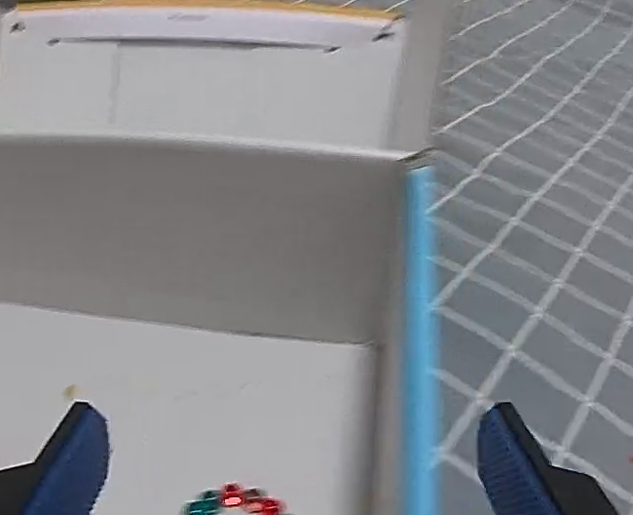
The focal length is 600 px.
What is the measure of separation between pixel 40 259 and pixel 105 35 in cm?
24.4

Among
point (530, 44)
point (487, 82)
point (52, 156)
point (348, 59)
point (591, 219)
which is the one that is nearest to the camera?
point (52, 156)

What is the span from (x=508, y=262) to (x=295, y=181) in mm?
187

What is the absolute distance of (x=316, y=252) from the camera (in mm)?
264

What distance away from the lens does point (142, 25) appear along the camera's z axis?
0.45 metres

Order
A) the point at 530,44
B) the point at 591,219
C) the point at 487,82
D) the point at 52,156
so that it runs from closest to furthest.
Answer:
the point at 52,156 < the point at 591,219 < the point at 487,82 < the point at 530,44

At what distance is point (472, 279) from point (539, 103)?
0.894ft

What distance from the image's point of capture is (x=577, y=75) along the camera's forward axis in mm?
590

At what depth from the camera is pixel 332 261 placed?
0.878 feet

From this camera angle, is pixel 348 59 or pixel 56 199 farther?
pixel 348 59

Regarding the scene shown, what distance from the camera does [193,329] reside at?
1.031 feet

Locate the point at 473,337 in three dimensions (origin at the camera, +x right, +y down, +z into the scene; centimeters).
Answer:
(8.6, 4.3, 31.7)

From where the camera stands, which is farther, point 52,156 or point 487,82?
point 487,82

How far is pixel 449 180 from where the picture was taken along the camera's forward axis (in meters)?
0.44

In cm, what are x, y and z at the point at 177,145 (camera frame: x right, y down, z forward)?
(-5.5, -4.4, 23.1)

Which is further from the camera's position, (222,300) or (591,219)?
(591,219)

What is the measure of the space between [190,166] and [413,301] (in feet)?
0.36

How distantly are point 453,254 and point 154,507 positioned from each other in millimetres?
232

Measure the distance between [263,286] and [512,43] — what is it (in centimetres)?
50.5

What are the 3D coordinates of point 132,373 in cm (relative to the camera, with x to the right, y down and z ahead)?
(-9.4, 5.9, 29.4)

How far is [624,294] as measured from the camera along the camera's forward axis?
1.150ft

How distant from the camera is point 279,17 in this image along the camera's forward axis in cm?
44.0

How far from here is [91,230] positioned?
26.9 cm
